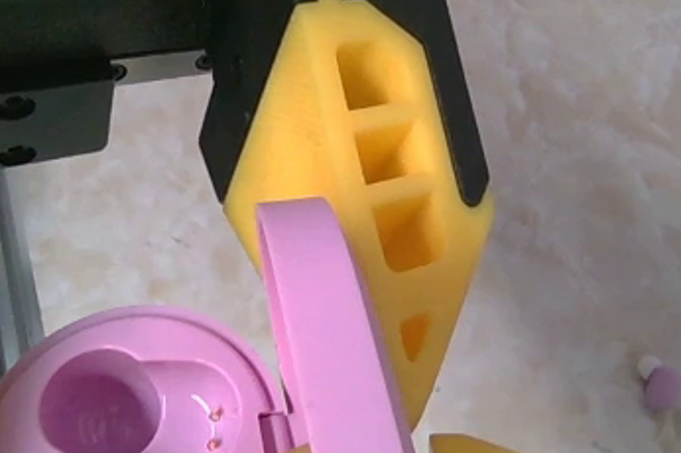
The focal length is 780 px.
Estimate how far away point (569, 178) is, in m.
0.452
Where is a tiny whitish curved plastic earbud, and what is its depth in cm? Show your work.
Location: (662, 383)
Edges: (656, 359), (666, 410)
Size in the image = √((666 − 656)² + (410 − 359)²) = 52 px
Actual size ≈ 2.5 cm
Depth = focal length × actual size ÷ size in the image = 780 × 2.5 ÷ 52 = 37.5 cm
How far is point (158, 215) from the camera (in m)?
0.433
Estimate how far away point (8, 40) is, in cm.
12.1
